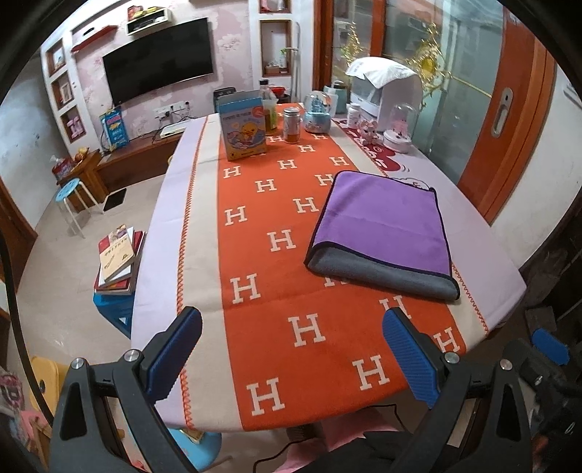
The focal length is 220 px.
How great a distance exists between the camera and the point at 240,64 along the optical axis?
1583 mm

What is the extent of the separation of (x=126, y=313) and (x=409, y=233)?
0.945 meters

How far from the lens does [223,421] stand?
22.5 centimetres

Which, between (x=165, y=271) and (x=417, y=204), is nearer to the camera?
(x=165, y=271)

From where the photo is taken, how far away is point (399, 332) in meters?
0.091

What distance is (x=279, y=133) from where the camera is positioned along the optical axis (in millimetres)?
711

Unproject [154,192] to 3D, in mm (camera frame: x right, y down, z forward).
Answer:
(-1238, -498, 1745)

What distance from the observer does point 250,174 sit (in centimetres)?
55.3

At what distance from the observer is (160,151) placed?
171.0cm

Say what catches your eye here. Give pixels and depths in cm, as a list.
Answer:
- blue box [242, 127]: 53.7 cm
- white appliance [386, 95]: 60.4 cm
- snow globe [318, 113]: 66.0 cm
- purple towel [386, 222]: 44.0 cm
- table [204, 233]: 43.1 cm

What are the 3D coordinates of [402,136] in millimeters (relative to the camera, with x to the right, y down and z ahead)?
(390, -379, 636)

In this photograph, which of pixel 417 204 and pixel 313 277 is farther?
pixel 417 204

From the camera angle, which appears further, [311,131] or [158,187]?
[158,187]

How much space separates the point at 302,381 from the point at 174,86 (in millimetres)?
2470

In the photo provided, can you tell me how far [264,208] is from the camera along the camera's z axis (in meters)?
0.472

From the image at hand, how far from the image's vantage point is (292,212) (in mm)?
465

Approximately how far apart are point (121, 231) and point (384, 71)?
1.120 meters

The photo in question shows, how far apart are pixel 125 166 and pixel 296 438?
8.278 ft
